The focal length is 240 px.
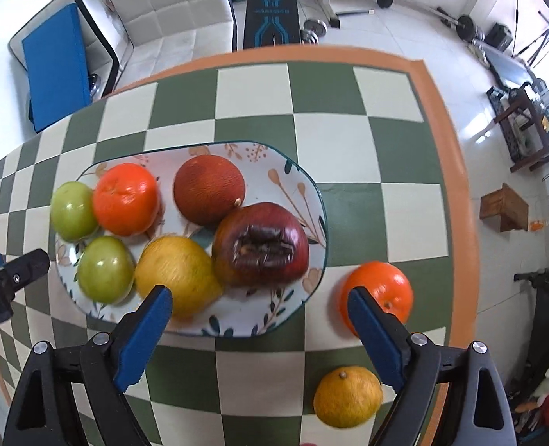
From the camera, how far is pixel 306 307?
19.8cm

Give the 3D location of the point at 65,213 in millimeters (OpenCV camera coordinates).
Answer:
(-186, -8, 155)

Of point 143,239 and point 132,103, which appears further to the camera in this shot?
point 132,103

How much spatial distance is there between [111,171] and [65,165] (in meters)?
0.16

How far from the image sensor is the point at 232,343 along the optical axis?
19.4cm

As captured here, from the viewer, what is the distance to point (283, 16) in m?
0.94

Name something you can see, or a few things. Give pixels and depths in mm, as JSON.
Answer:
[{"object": "floral oval plate", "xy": [292, 176], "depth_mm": 190}, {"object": "rotten dark-red apple", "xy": [261, 250], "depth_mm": 137}, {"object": "yellow citrus", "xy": [177, 274], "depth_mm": 144}]

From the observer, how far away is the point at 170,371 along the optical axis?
18.9 centimetres

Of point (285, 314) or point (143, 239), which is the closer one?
point (285, 314)

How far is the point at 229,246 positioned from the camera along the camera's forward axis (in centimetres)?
13.8

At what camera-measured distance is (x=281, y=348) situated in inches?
7.60

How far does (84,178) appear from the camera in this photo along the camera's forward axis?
7.68 inches

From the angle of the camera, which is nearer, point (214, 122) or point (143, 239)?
point (143, 239)

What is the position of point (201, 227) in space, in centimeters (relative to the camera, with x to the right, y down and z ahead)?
(-6.4, 0.4, 20.3)

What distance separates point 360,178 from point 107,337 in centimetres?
22.3

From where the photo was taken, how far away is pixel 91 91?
0.58 m

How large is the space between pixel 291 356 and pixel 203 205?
0.15 meters

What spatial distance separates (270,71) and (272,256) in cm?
21.6
